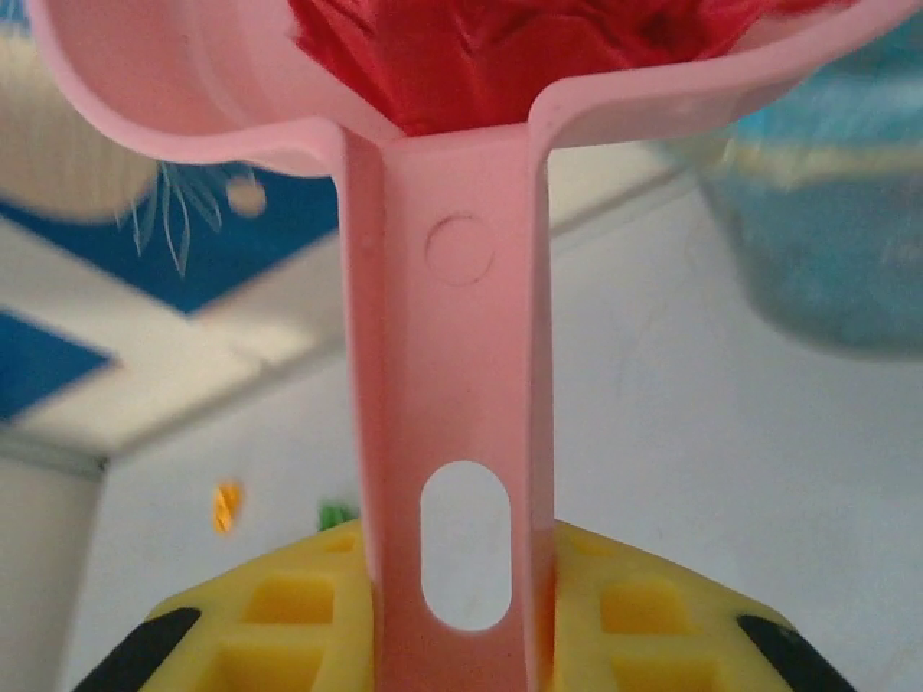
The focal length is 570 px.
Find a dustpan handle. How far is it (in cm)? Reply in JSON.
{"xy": [443, 216], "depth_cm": 7.4}
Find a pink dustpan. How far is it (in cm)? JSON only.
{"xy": [193, 80], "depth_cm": 10.7}
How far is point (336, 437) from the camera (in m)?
0.634
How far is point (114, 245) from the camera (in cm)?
55.0
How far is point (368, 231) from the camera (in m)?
0.074
